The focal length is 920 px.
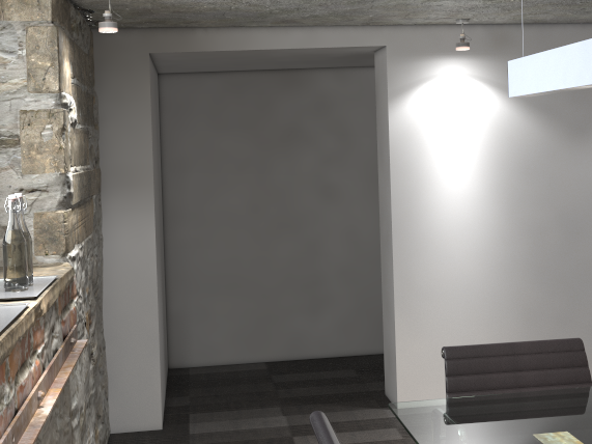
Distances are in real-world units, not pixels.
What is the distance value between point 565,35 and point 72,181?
117 inches

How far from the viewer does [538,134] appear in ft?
17.0

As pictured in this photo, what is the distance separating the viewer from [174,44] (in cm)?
490

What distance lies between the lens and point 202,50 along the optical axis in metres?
4.92

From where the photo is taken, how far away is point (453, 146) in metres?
5.12

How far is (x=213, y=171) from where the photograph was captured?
6340 mm

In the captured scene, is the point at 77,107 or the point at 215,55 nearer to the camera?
the point at 77,107

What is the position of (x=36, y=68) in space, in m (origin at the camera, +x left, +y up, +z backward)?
(0.98, 0.58, -3.50)

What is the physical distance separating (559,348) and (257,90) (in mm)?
3758

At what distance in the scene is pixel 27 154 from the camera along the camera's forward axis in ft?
11.7

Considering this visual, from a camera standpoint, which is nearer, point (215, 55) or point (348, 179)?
point (215, 55)

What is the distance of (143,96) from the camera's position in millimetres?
4909

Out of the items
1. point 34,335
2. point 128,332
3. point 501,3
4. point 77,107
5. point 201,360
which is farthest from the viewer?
point 201,360

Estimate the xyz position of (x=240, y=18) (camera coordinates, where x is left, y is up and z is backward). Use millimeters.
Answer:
(283, 1029, -4605)

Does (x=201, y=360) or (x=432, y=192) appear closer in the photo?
(x=432, y=192)

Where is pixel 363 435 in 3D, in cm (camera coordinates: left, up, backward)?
(-35, -109, -480)

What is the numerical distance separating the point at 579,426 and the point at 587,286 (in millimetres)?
2916

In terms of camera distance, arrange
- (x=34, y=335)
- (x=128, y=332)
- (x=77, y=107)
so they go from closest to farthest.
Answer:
(x=34, y=335) → (x=77, y=107) → (x=128, y=332)

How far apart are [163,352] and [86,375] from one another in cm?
162

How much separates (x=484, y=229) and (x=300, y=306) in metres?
1.75

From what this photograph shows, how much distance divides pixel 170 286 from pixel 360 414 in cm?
182

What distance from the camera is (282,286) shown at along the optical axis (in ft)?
21.2

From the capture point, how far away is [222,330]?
6.43 metres
